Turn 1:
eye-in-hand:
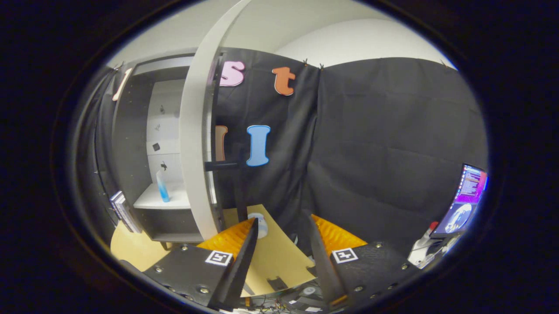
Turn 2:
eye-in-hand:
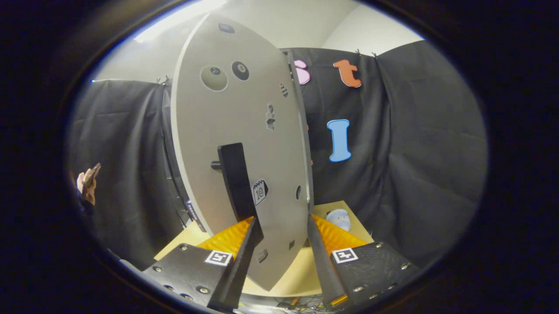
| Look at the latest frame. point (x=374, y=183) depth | 90.1 centimeters |
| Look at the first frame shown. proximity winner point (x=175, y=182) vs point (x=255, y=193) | point (x=175, y=182) |
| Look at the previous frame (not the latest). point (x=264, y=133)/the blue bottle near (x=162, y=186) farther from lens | point (x=264, y=133) |
